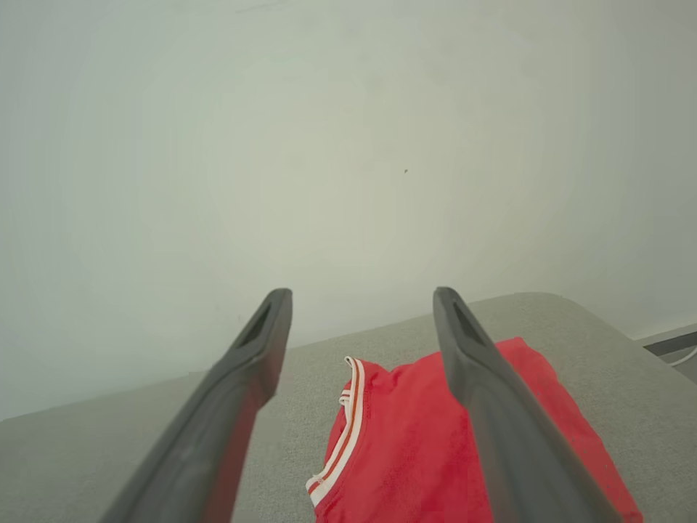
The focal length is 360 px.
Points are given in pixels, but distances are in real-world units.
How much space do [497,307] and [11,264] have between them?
0.86 meters

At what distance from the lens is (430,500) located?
0.24 m

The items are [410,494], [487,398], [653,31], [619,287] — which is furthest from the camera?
[619,287]

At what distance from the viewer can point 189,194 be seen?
25.02 inches

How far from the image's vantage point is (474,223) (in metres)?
0.64

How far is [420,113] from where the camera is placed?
1.941ft

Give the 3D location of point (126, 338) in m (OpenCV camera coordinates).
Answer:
(-0.432, 0.149, 0.717)

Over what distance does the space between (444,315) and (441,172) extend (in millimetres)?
564

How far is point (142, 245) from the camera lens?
66.3 centimetres

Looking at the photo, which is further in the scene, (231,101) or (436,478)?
(231,101)

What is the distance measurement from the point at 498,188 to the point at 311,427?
0.50 m

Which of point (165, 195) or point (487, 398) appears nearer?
point (487, 398)

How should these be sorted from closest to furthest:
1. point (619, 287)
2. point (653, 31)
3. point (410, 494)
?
1. point (410, 494)
2. point (653, 31)
3. point (619, 287)

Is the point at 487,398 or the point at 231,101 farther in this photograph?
the point at 231,101

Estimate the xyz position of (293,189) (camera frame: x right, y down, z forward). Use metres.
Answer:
(-0.096, -0.126, 0.630)

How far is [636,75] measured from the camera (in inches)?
22.27

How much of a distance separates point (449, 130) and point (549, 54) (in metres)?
0.21

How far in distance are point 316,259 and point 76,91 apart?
1.569 feet

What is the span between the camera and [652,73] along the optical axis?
0.56 meters

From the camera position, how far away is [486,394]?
0.07 m

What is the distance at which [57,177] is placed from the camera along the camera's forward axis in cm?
63.1

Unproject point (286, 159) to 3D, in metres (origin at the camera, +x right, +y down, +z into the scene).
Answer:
(-0.106, -0.174, 0.616)

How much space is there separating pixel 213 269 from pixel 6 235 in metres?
0.38
